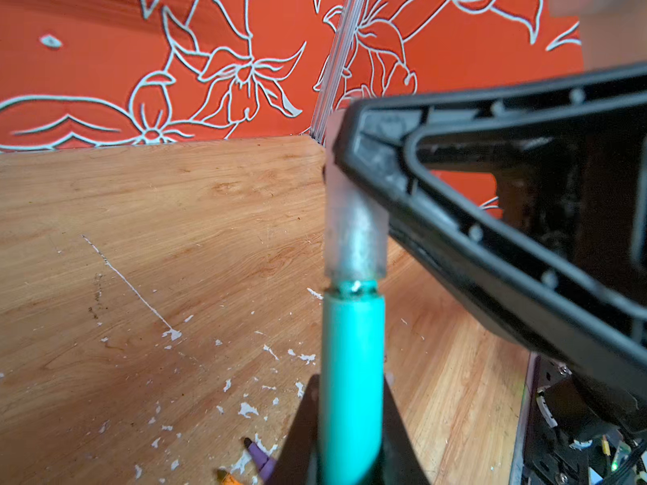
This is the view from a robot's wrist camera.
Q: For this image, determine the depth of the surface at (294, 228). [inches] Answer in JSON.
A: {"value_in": 19.0}
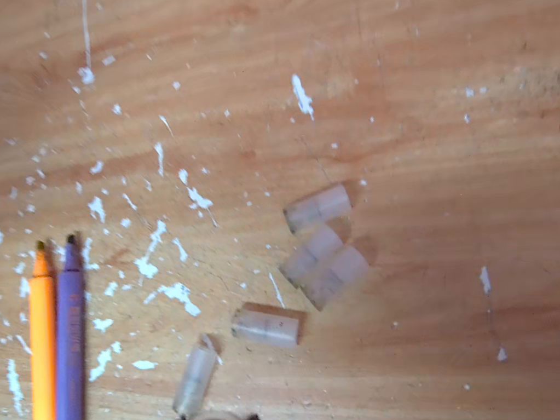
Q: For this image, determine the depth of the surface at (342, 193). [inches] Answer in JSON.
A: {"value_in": 8.4}
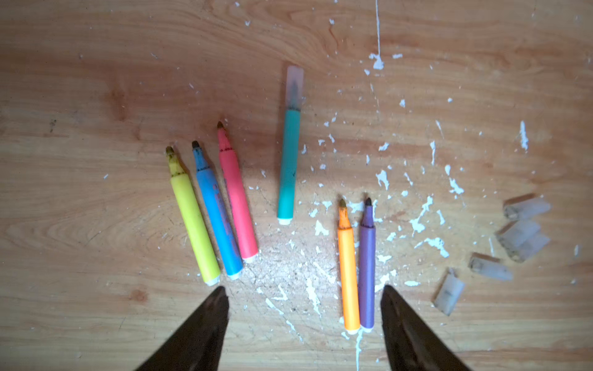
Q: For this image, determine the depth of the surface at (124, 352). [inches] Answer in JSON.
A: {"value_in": 7.9}
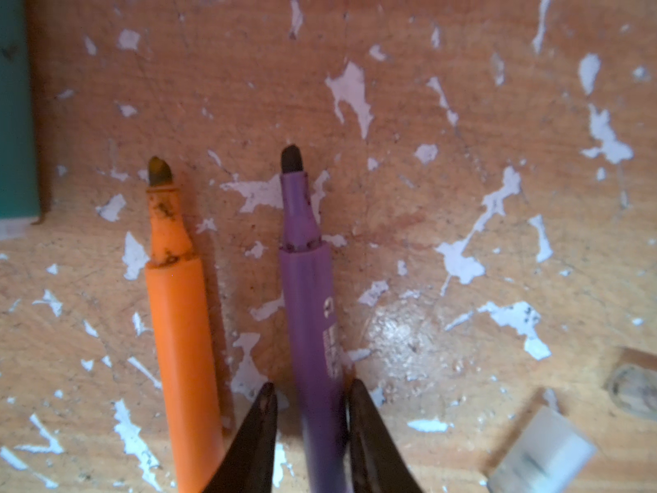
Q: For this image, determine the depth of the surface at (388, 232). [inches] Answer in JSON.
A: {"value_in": 3.5}
